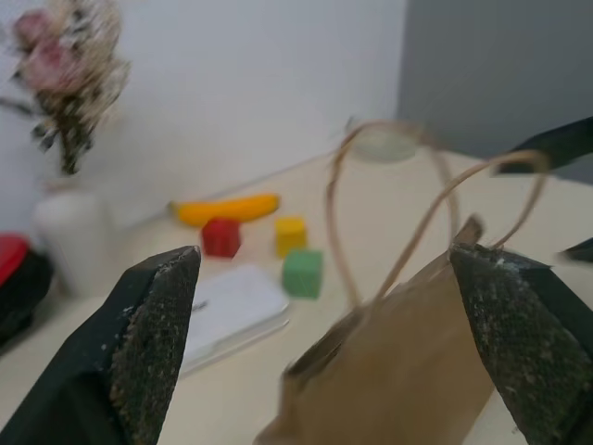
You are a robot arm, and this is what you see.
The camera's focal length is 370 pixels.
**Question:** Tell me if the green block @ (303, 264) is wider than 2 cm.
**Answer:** yes

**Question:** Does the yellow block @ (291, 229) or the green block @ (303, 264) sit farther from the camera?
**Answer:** the yellow block

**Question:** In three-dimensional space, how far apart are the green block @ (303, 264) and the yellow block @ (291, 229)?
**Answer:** approx. 0.079 m

